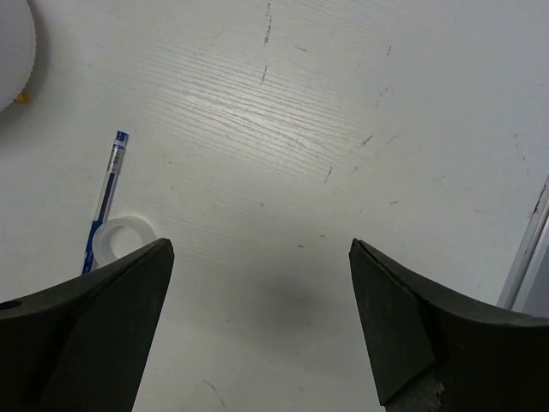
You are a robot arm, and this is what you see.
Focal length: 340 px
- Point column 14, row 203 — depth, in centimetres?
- I'd say 30.8 cm.
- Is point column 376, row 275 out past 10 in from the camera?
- no
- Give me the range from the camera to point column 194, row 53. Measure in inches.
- Estimated at 11.5 in.
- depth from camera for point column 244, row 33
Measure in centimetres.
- Somewhere near 28.9 cm.
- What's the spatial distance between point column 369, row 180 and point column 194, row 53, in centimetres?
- I'd say 19.0 cm.
